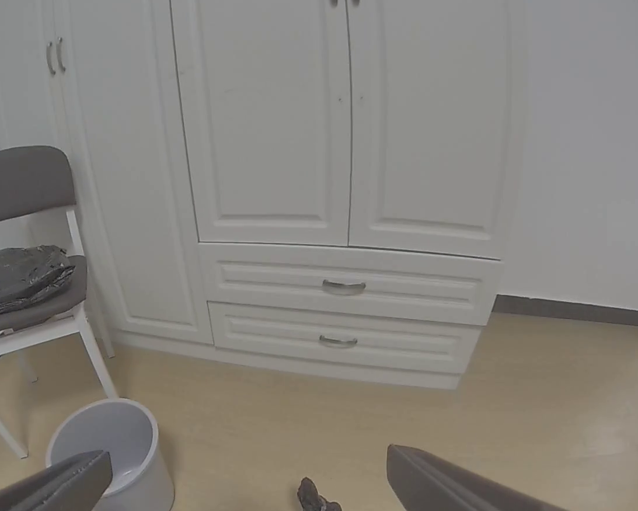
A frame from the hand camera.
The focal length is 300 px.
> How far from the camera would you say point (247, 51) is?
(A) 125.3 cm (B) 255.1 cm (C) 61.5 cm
(C) 61.5 cm
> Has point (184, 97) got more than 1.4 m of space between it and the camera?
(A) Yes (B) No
(B) No
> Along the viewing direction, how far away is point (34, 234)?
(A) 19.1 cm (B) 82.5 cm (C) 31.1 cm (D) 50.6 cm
(B) 82.5 cm
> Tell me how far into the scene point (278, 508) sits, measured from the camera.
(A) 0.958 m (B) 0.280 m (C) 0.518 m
(C) 0.518 m
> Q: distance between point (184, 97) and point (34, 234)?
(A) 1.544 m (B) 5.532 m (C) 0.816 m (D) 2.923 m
(C) 0.816 m
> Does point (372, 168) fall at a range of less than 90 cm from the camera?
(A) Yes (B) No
(A) Yes
